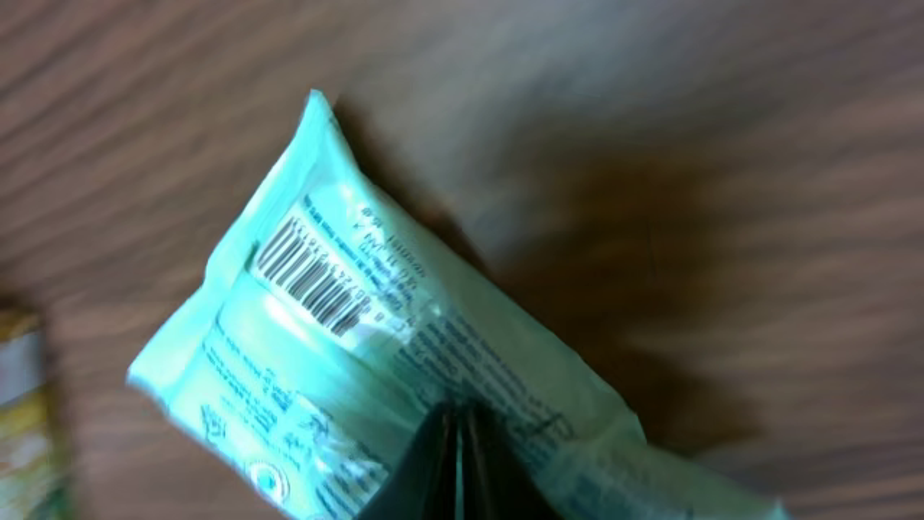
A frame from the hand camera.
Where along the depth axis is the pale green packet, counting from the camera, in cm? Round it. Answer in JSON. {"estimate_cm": 9}
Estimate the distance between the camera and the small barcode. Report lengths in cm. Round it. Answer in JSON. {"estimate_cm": 9}
